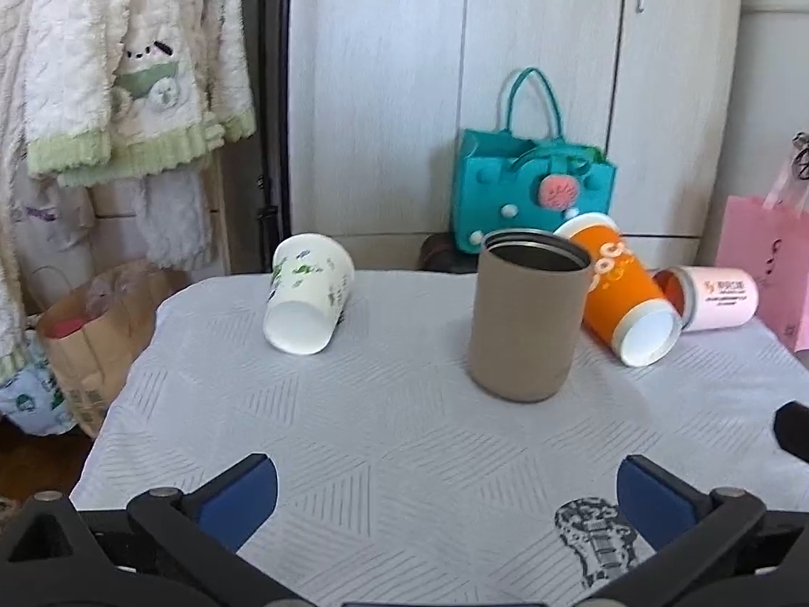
**Which lies at a shorter distance from the camera: the pink cup at (717, 296) or the grey patterned cloth at (407, 451)? Use a full sentence.**
Between the pink cup at (717, 296) and the grey patterned cloth at (407, 451), the one more in the foreground is the grey patterned cloth.

**The white leaf-print paper cup at (308, 302) width? Use inches. Use a full sentence.**
The white leaf-print paper cup at (308, 302) has a width of 2.5 inches.

**The tan cup at (528, 316) vs the teal bag at (532, 187), which is nearer the lens? Use a full sentence.**
From the camera's viewpoint, the closer of the tan cup at (528, 316) and the teal bag at (532, 187) is the tan cup.

**ok so the rack at (274, 73) and the orange paper cup at (628, 302), which one is further away from the camera in this shot
Use a full sentence.**
Between the rack at (274, 73) and the orange paper cup at (628, 302), the object deeper in the scene is the rack.

